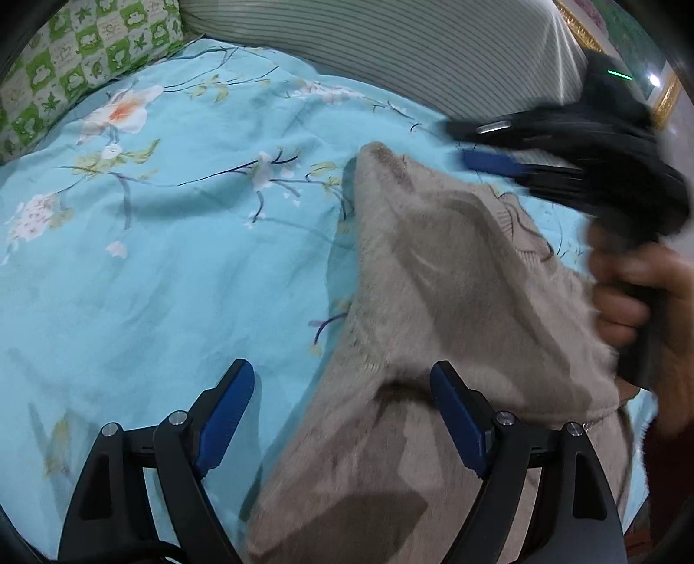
### Find the distance between the light blue flowered bedsheet at (173, 260) and the camera. Use inches.
4.6 inches

### how far away is the spot at pixel (169, 241) from the spot at pixel (411, 88)
Use inches.
13.6 inches

### Please tell me whether the spot at pixel (381, 69) or the spot at pixel (169, 241) is farther from the camera.
The spot at pixel (381, 69)

### Need the camera-distance difference: the spot at pixel (510, 198) minus the spot at pixel (459, 415). Use inches.
8.2 inches

### The light blue flowered bedsheet at (173, 260) and the spot at pixel (459, 415): distance? Use inches.
5.8 inches

